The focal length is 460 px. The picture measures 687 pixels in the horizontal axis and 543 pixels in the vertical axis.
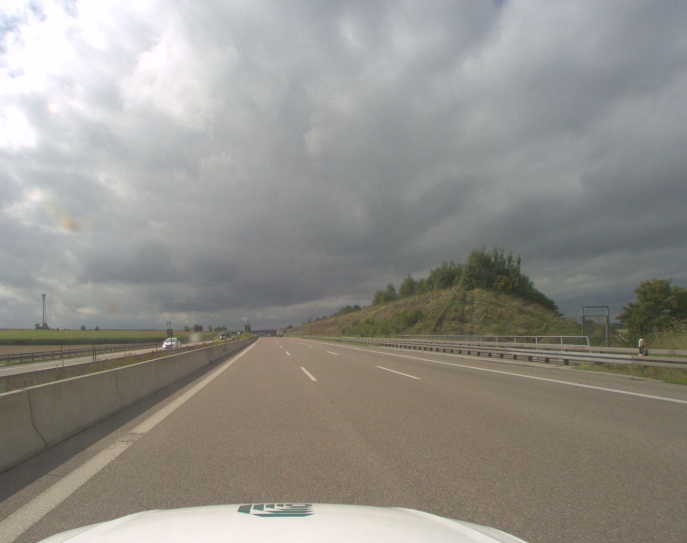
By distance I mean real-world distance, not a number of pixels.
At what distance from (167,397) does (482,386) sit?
8.74 meters

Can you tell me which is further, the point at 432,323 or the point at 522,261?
the point at 522,261

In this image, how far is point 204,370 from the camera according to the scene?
716 inches

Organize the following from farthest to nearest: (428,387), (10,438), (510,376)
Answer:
(510,376) → (428,387) → (10,438)

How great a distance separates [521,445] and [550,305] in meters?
70.1

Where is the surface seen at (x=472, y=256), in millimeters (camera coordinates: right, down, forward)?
(17943, -1853, 71232)

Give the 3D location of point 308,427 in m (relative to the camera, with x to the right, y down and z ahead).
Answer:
(-0.59, 2.50, 7.18)

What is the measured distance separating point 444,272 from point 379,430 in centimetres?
7252

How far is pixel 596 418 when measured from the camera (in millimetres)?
8646

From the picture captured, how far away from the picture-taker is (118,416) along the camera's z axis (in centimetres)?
771

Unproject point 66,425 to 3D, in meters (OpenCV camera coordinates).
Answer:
(-4.14, 2.24, 6.01)

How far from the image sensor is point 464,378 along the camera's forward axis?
51.2 feet

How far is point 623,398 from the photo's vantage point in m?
11.4

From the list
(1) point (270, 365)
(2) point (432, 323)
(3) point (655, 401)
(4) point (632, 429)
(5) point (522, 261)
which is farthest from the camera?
(5) point (522, 261)

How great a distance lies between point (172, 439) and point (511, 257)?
67657 millimetres

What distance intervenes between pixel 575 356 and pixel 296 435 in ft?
54.2

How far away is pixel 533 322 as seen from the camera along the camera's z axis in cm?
5934

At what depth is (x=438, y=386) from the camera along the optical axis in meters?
13.3

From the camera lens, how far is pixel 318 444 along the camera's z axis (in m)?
6.00

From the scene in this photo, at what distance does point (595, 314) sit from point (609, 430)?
52.6 ft

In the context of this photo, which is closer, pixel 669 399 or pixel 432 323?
pixel 669 399

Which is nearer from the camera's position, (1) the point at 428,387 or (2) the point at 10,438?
(2) the point at 10,438

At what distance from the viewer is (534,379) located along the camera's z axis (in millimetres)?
15438
